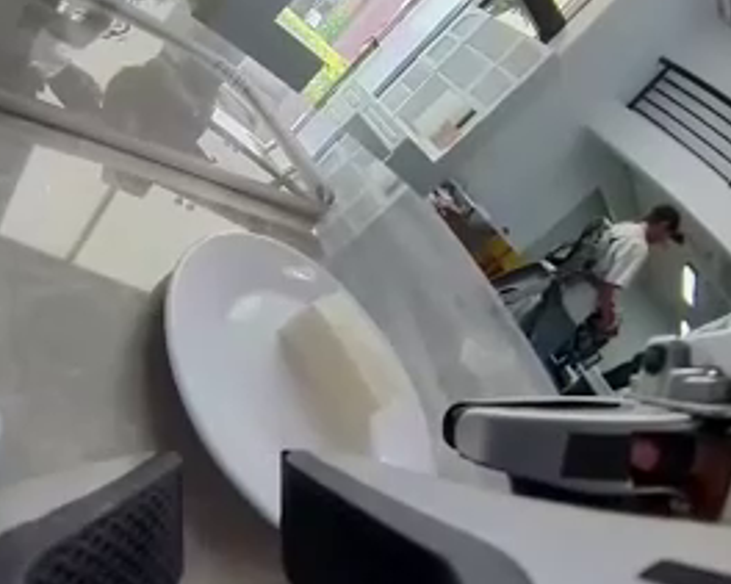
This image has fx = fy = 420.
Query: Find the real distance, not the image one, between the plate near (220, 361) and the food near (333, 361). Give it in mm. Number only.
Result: 50
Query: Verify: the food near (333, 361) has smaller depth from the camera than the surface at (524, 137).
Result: Yes
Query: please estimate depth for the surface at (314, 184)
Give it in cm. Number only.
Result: 36.7
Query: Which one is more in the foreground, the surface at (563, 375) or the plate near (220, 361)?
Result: plate near (220, 361)
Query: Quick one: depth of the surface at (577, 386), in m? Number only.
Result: 3.196
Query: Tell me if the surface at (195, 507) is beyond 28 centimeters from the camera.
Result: No
